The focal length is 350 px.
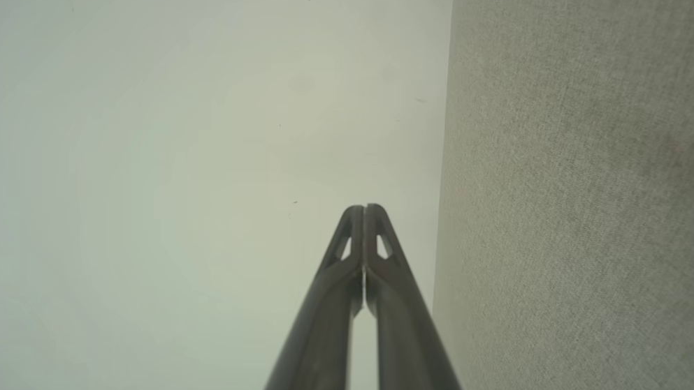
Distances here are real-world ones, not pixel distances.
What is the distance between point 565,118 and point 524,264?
0.106 metres

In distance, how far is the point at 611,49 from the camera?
5.70 inches

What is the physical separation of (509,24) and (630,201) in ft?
0.546

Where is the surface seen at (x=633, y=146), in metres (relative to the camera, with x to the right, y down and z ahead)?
(0.122, -0.021, 0.135)

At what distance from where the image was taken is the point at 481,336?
0.327 meters

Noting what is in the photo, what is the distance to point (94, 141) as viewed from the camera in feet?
1.522

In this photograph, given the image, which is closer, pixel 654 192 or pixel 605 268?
pixel 654 192

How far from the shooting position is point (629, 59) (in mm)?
135

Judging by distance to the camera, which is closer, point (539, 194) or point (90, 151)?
point (539, 194)

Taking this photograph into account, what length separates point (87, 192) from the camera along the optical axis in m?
0.499

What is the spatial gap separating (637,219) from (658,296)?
0.108 feet

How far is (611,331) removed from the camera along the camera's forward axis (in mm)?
152

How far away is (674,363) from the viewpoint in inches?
4.72

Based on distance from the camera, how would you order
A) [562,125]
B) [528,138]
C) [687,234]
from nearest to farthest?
[687,234] < [562,125] < [528,138]

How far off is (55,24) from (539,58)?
0.522 meters

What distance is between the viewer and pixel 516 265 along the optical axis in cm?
24.7

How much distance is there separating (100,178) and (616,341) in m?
0.578

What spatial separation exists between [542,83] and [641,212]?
0.105 meters

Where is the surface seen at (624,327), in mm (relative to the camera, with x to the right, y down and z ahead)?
(129, 62, 144)

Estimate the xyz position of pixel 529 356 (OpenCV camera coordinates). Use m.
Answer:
(0.130, 0.116, 0.229)

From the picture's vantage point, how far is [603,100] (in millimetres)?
152

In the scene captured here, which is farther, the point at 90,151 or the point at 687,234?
the point at 90,151

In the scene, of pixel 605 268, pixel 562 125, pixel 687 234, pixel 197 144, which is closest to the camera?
pixel 687 234
